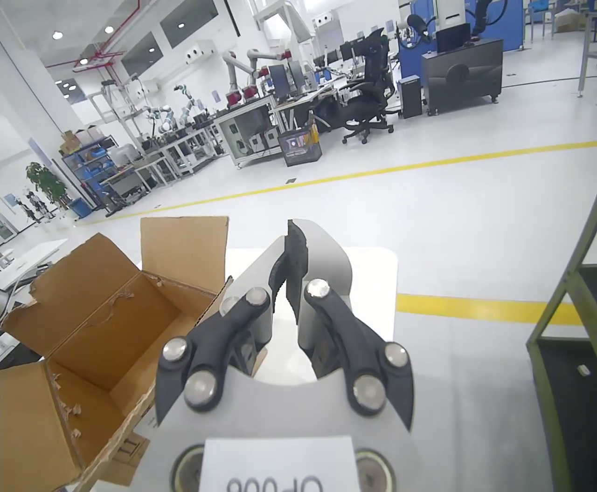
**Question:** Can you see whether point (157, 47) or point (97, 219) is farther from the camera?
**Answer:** point (157, 47)

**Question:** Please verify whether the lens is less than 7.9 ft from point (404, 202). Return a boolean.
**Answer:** true

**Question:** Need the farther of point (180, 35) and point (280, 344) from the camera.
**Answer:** point (180, 35)

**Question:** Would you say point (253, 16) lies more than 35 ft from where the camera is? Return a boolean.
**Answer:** false

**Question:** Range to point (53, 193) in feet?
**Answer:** 16.3

